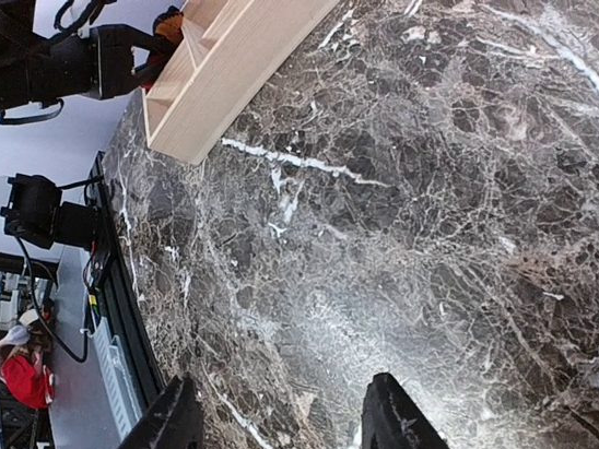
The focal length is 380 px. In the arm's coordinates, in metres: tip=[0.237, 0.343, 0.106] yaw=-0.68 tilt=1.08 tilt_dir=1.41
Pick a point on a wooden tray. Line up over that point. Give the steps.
Wooden tray: pixel (238, 40)
Going straight down, the gripper lands at: (439, 374)
Gap right in the image: about -0.093 m
Gap up in the image: about 0.225 m
Image right, in the arm's axes = (cos(yaw), sin(yaw)) = (cos(-0.68), sin(-0.68)) = (0.778, -0.629)
Image up, in the arm's axes = (-sin(yaw), cos(yaw)) = (0.629, 0.778)
Move = gap right * image right + gap up * image up = -0.093 * (0.778, -0.629) + 0.225 * (0.629, 0.778) = (0.069, 0.234) m
Goal = tip + move = (0.237, 0.343) + (0.069, 0.234) = (0.306, 0.577) m
Distance to move = sqrt(0.069^2 + 0.234^2) = 0.244 m
Lined up before moving (within 0.02 m)? 0.244 >= 0.02, so no
